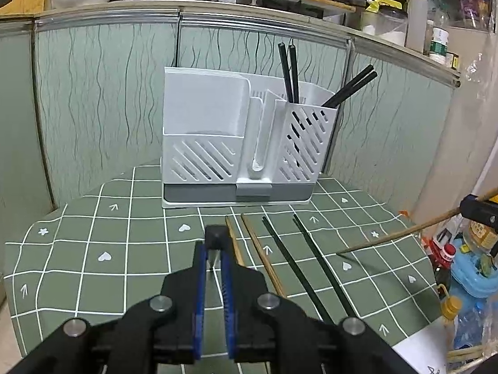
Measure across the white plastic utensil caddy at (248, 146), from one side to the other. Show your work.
Actual span ≈ 19.6 cm
Edge pixels: (246, 204), (251, 73)
Apparent span = √((251 − 246)² + (204 − 73)²) = 131 px
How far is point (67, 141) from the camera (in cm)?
77.6
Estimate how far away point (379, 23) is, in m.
0.623
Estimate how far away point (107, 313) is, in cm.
22.9
